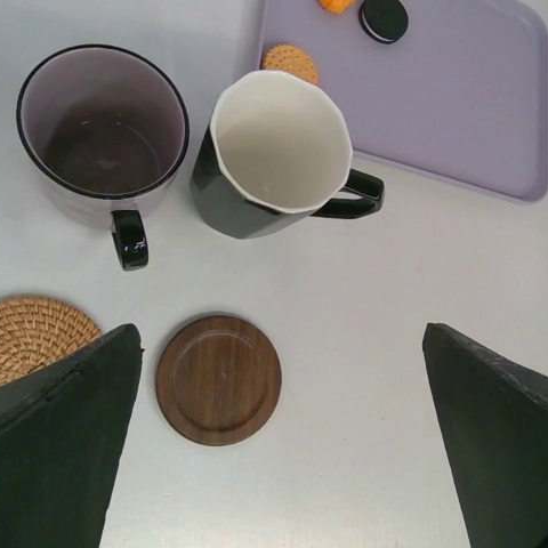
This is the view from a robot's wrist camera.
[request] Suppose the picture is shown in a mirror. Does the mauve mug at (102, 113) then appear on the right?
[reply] yes
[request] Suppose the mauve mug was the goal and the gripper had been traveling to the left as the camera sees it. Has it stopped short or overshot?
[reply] stopped short
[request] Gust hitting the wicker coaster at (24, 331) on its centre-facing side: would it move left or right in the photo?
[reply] left
